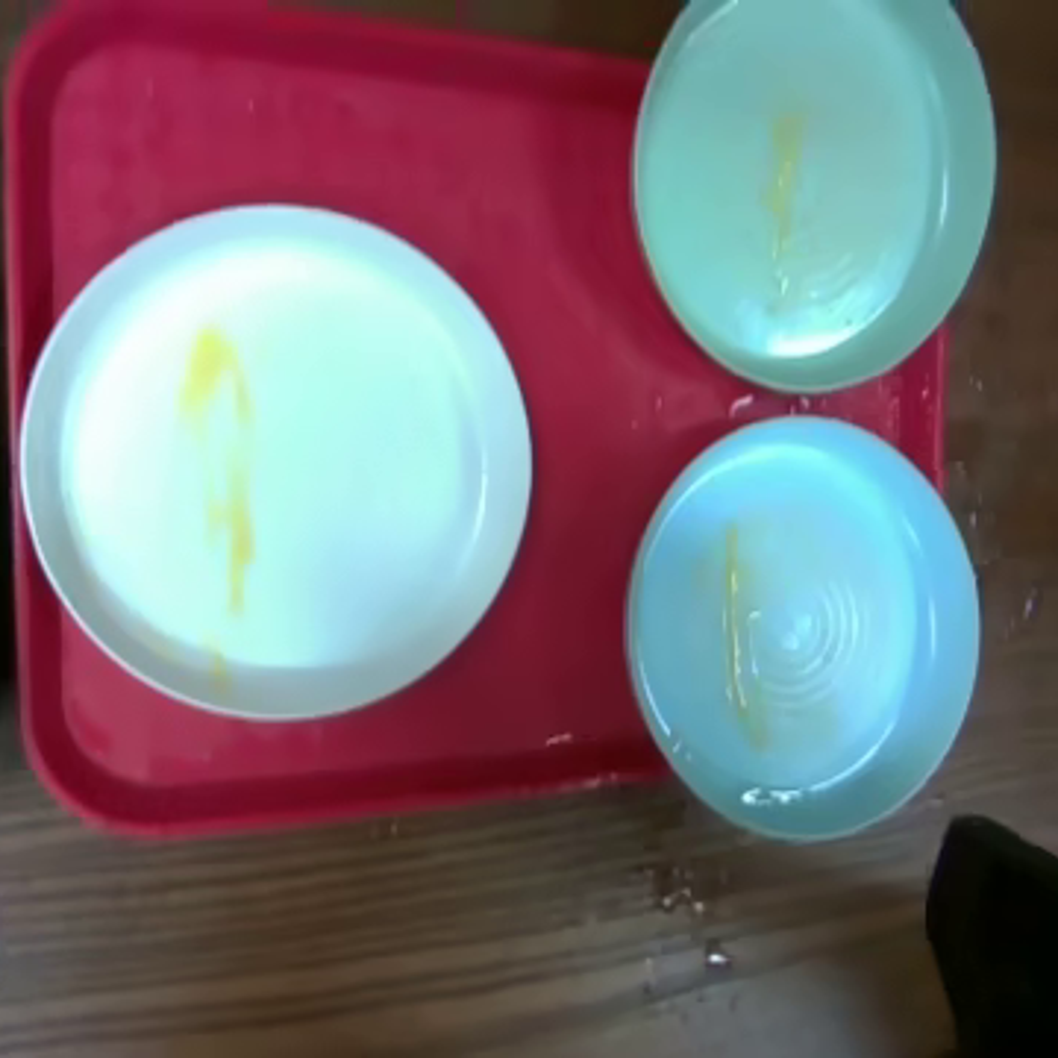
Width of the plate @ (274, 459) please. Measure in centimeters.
Best guess: 18.8 cm.
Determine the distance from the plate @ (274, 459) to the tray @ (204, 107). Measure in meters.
About 0.130 m apart.
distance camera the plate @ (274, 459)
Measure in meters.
0.361 m.
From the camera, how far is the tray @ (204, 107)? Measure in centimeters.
The tray @ (204, 107) sits about 34.5 cm away.
